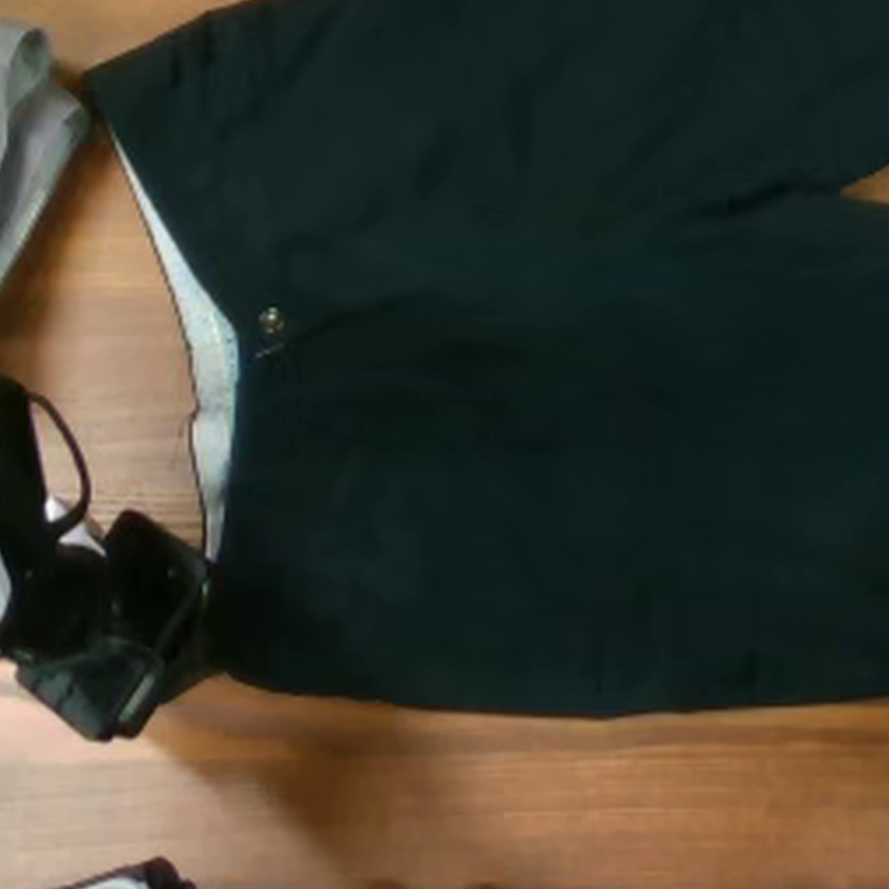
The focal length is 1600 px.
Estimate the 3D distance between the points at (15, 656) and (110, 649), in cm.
4.8
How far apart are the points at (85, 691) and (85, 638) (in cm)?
5.7
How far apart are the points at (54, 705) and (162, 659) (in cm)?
5.9
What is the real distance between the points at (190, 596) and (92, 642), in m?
0.053
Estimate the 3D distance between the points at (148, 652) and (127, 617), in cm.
2.6
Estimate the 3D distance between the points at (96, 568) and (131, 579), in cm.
2.8
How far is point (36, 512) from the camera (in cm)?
68.1
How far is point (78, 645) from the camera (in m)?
0.741
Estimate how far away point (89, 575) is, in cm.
74.4
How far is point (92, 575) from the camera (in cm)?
74.7
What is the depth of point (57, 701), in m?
0.789
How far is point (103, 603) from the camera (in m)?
0.748
